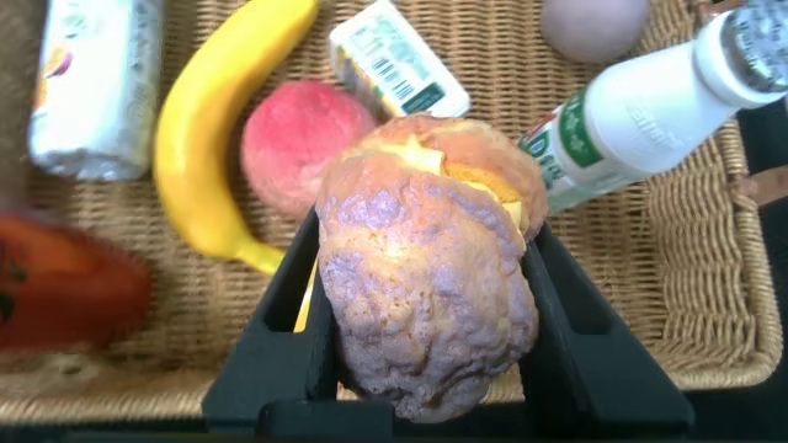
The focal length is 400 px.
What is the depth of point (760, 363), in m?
0.198
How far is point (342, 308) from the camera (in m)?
0.077
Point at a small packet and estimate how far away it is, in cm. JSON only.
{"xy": [397, 60], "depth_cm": 22.0}
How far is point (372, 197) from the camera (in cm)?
7.8
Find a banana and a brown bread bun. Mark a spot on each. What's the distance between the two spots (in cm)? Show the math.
Banana: pixel (217, 135), depth: about 21.3 cm
Brown bread bun: pixel (424, 289), depth: about 7.2 cm
Offset in the image plane: about 11.5 cm
Depth offset = 21.3 - 7.2 = 14.1 cm
Distance = sqrt(offset in the image plane^2 + depth offset^2) = sqrt(11.5^2 + 14.1^2) = 18.2 cm
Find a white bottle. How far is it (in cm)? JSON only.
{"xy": [651, 105], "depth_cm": 14.9}
